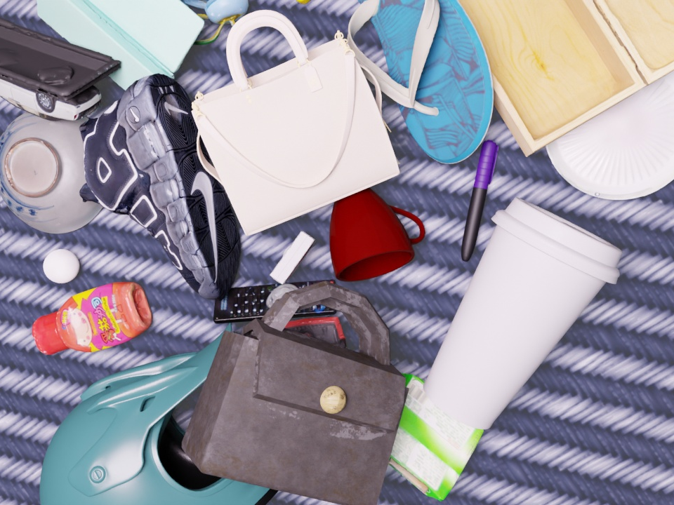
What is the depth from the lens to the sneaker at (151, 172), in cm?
70.6
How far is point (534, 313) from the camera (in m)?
0.60
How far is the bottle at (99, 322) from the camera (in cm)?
75.7
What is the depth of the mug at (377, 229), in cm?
69.6
